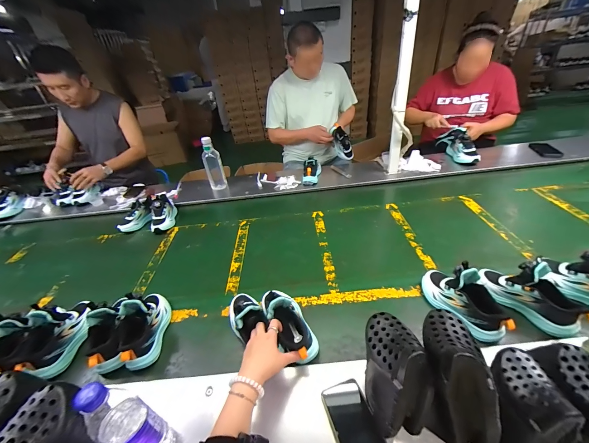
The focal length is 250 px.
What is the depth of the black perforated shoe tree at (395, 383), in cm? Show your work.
Opposite edges: (387, 312), (387, 438)
True size parallel to the image plane ~ 21.3 cm
Size in the image = 438 - 312 = 126 px
Depth = focal length * true size / size in the image = 250 * 21.3 / 126 = 42.3 cm
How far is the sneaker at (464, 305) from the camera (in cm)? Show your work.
Opposite edges: (436, 269), (489, 343)
True size parallel to the image plane ~ 20.9 cm
Size in the image = sqrt((489 - 436)**2 + (343 - 269)**2) = 91 px
Depth = focal length * true size / size in the image = 250 * 20.9 / 91 = 57.4 cm
